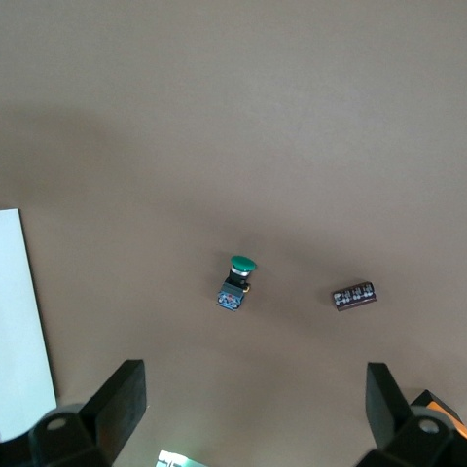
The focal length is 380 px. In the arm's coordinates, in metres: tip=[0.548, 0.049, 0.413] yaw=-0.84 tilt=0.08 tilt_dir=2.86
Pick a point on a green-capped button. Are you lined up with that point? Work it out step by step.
Green-capped button: pixel (236, 282)
Going straight down, the gripper lands at: (293, 230)
Offset right in the picture ~ -0.086 m
Offset up in the picture ~ -0.076 m
Picture right, in the arm's axes = (cos(yaw), sin(yaw)) = (cos(-0.84), sin(-0.84)) = (0.667, -0.745)
Picture up, in the arm's axes = (-sin(yaw), cos(yaw)) = (0.745, 0.667)
Move = offset right * picture right + offset up * picture up = -0.086 * (0.667, -0.745) + (-0.076) * (0.745, 0.667) = (-0.114, 0.013) m
Goal = tip + move = (0.548, 0.049) + (-0.114, 0.013) = (0.434, 0.062) m
Length of the move = sqrt((-0.114)**2 + 0.013**2) = 0.115 m
Lined up (within 0.02 m)? 0.115 >= 0.02, so no
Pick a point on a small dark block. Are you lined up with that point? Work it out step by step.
Small dark block: pixel (356, 295)
Going straight down, the gripper lands at: (293, 230)
Offset right in the picture ~ 0.094 m
Offset up in the picture ~ -0.095 m
Picture right, in the arm's axes = (cos(yaw), sin(yaw)) = (cos(-0.84), sin(-0.84)) = (0.667, -0.745)
Picture up, in the arm's axes = (-sin(yaw), cos(yaw)) = (0.745, 0.667)
Move = offset right * picture right + offset up * picture up = 0.094 * (0.667, -0.745) + (-0.095) * (0.745, 0.667) = (-0.008, -0.133) m
Goal = tip + move = (0.548, 0.049) + (-0.008, -0.133) = (0.540, -0.084) m
Length of the move = sqrt((-0.008)**2 + (-0.133)**2) = 0.133 m
Lined up (within 0.02 m)? 0.133 >= 0.02, so no
